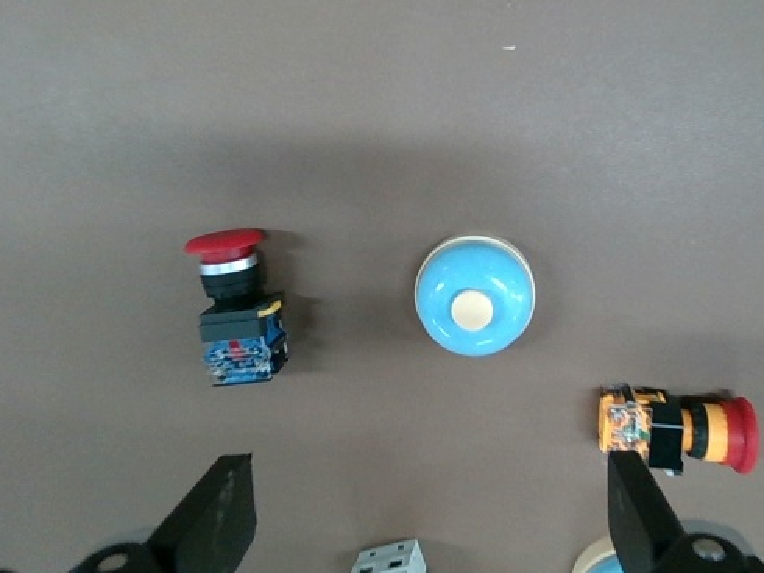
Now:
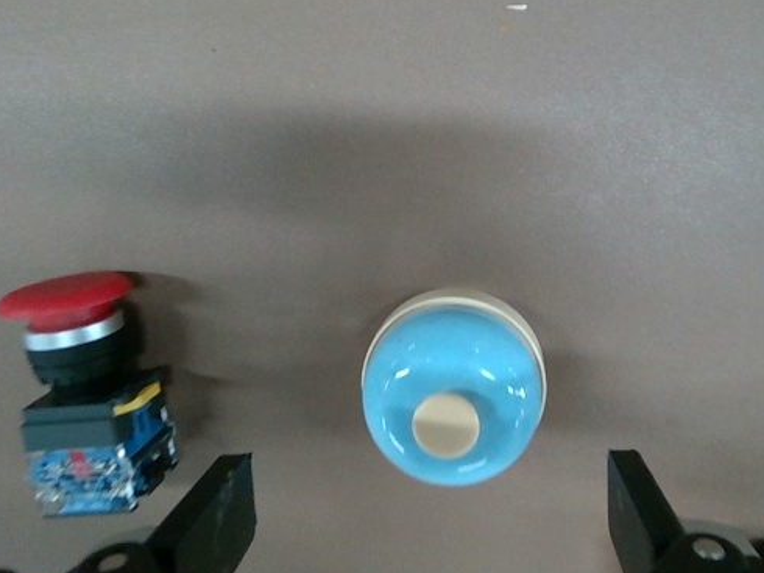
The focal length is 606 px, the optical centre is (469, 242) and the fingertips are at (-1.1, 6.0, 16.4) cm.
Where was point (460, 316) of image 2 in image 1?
[478, 246]
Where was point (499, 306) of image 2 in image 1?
[503, 242]
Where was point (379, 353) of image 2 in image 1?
[426, 272]
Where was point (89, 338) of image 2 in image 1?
[240, 267]
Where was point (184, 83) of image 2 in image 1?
[293, 103]
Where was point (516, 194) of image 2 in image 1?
[512, 170]
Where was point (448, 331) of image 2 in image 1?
[470, 256]
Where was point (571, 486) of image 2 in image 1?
[555, 362]
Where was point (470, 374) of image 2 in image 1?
[485, 280]
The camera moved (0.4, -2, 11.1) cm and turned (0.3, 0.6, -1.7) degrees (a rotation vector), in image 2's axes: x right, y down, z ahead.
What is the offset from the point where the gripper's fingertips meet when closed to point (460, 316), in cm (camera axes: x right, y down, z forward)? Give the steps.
Same point in image 1: (478, 246)
Lens distortion: small
Without the rotation = (478, 246) rotated by (-0.3, -0.6, 1.7) degrees = (471, 249)
Parallax in y = 249 - 316 = -67 px
Pixels from centre = 249 - 242 = 7 px
Depth = (focal length × move down - pixels from centre × move ahead) / parallax = (606 × (-2) - 7 × 11.1) / (-67) = (-1212 - 77.7) / (-67) = -1289.7 / (-67) = 19.2 cm
Right of the camera = (x - centre x) × depth / focal length = (460 - 469) × 19.2 / 606 = -0.3 cm
Down from the camera = (y - centre y) × depth / focal length = (316 - 242) × 19.2 / 606 = 2.3 cm
From the fingertips = (right, down, depth) - fingertips = (-0.3, 2.3, 19.2) - (-1.1, 6.0, 16.4) = (0.8, -3.7, 2.8) cm
Would closing now pinch that exact spot? no
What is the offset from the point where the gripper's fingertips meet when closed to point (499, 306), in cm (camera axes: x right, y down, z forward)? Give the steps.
Same point in image 1: (503, 242)
Lens distortion: small
Without the rotation = (503, 242) rotated by (-0.3, -0.6, 1.7) degrees = (497, 246)
Parallax in y = 246 - 306 = -60 px
Pixels from centre = 246 - 242 = 4 px
Depth = (focal length × move down - pixels from centre × move ahead) / parallax = (606 × (-2) - 4 × 11.1) / (-60) = (-1212 - 44.4) / (-60) = -1256.4 / (-60) = 20.9 cm
Right of the camera = (x - centre x) × depth / focal length = (499 - 469) × 20.9 / 606 = 1.0 cm
Down from the camera = (y - centre y) × depth / focal length = (306 - 242) × 20.9 / 606 = 2.2 cm
From the fingertips = (right, down, depth) - fingertips = (1.0, 2.2, 20.9) - (-1.1, 6.0, 16.4) = (2.1, -3.8, 4.5) cm
Would closing now pinch that exact spot? no
